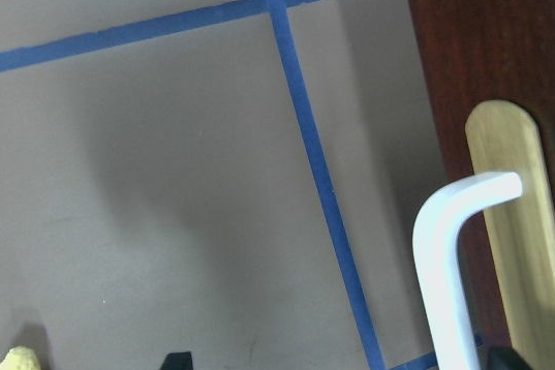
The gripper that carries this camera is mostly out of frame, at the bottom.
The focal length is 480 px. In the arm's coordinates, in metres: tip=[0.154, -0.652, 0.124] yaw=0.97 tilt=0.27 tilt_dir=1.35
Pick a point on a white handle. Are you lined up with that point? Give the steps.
White handle: at (464, 197)
Spot straight below the gripper: (268, 283)
Error right in the image ≈ 0.029 m
Error up in the image ≈ 0.055 m
Image right, in the arm's axes = (cos(yaw), sin(yaw)) = (cos(0.97), sin(0.97)) = (0.565, 0.825)
Image up, in the arm's axes = (-sin(yaw), cos(yaw)) = (-0.825, 0.565)
Move = error right × image right + error up × image up = 0.029 × (0.565, 0.825) + 0.055 × (-0.825, 0.565) = (-0.029, 0.055) m
New position = tip + move = (0.154, -0.652) + (-0.029, 0.055) = (0.125, -0.597) m
Length of the move = √((-0.029)² + 0.055²) = 0.062 m
Lined up (within 0.02 m)? 0.062 ≥ 0.02, so no
